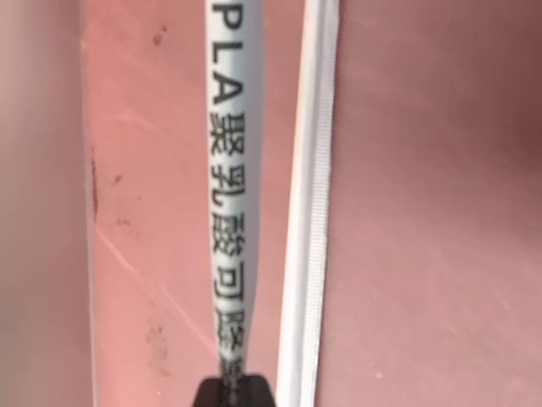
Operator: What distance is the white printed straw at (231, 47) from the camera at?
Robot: 8.2 cm
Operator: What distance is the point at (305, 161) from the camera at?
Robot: 15.9 cm
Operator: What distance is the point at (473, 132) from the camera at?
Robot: 13.9 cm
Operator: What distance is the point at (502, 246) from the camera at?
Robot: 14.2 cm
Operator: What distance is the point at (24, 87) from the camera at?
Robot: 18.9 cm
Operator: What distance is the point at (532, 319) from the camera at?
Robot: 14.2 cm
